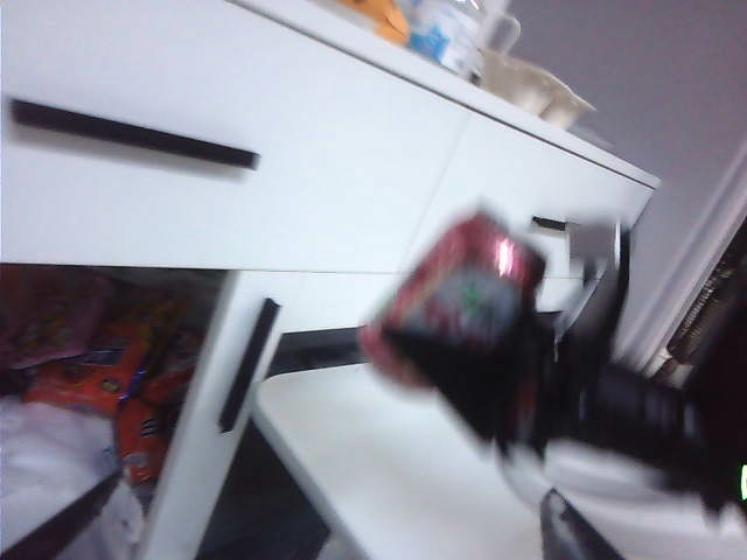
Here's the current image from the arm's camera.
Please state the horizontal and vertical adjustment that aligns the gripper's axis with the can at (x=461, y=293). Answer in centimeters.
right by 4.8 centimeters and down by 5.7 centimeters
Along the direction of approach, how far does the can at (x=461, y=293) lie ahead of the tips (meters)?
about 0.170 meters
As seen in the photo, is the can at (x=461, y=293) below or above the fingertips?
above
